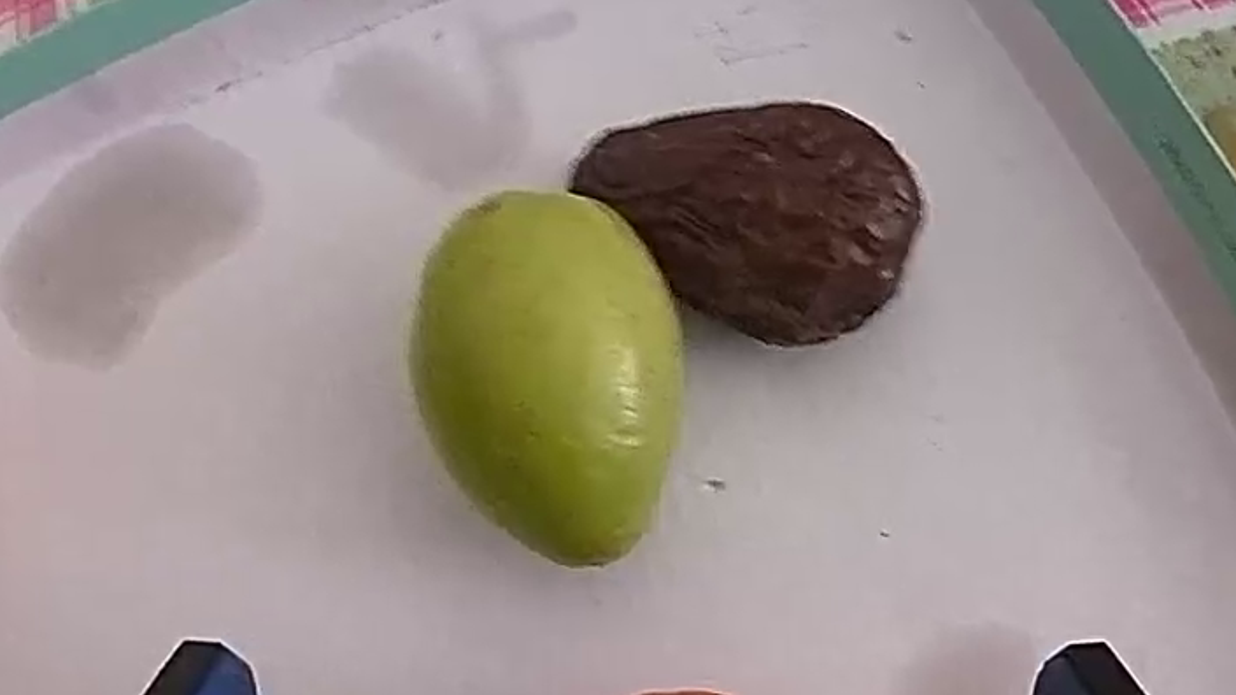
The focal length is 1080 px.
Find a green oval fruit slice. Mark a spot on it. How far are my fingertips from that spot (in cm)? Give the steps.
Where the fingertips would meet: pixel (646, 660), depth ≈ 12.9 cm
Green oval fruit slice: pixel (549, 325), depth ≈ 13.6 cm
Ahead = object depth - fingertip depth = 13.6 - 12.9 = 0.7 cm
Right of the fingertips ≈ -1.2 cm
Down from the fingertips ≈ -4.1 cm
Straight-line distance = √(ahead² + right² + down²) = √(0.7² + (-1.2)² + (-4.1)²) = 4.3 cm
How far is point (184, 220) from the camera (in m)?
0.19
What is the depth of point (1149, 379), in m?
0.16
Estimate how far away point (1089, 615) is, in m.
0.15
